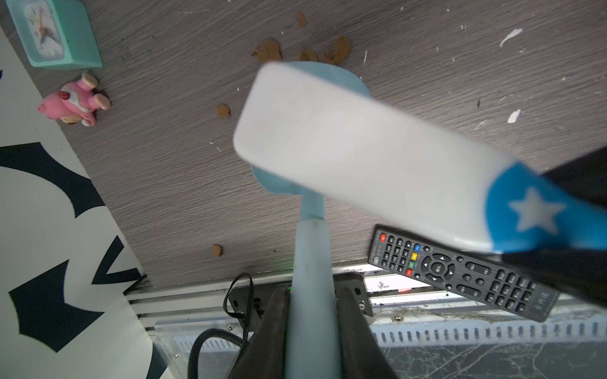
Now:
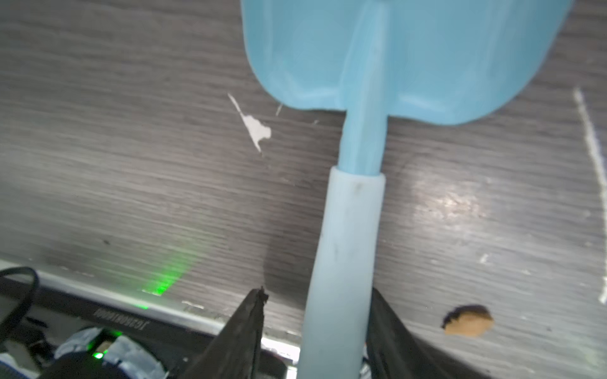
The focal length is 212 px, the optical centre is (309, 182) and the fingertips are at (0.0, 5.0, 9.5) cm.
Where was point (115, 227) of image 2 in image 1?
[277, 243]
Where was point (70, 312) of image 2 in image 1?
[267, 288]
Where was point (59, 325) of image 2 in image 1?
[264, 297]
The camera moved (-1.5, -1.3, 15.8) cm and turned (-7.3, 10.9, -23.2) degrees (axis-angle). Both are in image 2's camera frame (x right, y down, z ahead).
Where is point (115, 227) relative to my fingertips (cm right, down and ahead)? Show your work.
Same point in image 1: (277, 243)
Lens distortion: small
Corrected for the turn = (277, 243) rotated by (7.3, -10.9, 23.2) degrees = (219, 192)
Shift in x = 219 - 115 = 104 px
Pixels from centre = 219 - 309 = -90 px
Depth = (focal length · move right - pixels from centre · move ahead) / shift = (212 · (-1.5) - (-90) · 15.8) / 104 = (-318 - (-1422)) / 104 = 1104 / 104 = 10.6 cm
Right of the camera = (x - centre x) · depth / focal length = (115 - 309) · 10.6 / 212 = -9.7 cm
Down from the camera = (y - centre y) · depth / focal length = (227 - 182) · 10.6 / 212 = 2.2 cm
From the fingertips = (right, down, depth) - fingertips = (-9.7, 2.2, 10.6) - (0.0, 5.0, 9.5) = (-9.7, -2.8, 1.1) cm
Between the fingers? no
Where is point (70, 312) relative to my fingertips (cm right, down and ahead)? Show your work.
Same point in image 1: (267, 288)
Lens distortion: small
Corrected for the turn = (267, 288) rotated by (7.3, -10.9, 23.2) degrees = (192, 230)
Shift in x = 192 - 70 = 122 px
Pixels from centre = 192 - 309 = -117 px
Depth = (focal length · move right - pixels from centre · move ahead) / shift = (212 · (-1.5) - (-117) · 15.8) / 122 = (-318 - (-1848.6)) / 122 = 1530.6 / 122 = 12.5 cm
Right of the camera ≈ -14.1 cm
Down from the camera ≈ 7.2 cm
From the fingertips = (right, down, depth) - fingertips = (-14.1, 7.2, 12.5) - (0.0, 5.0, 9.5) = (-14.1, 2.2, 3.0) cm
Between the fingers? no
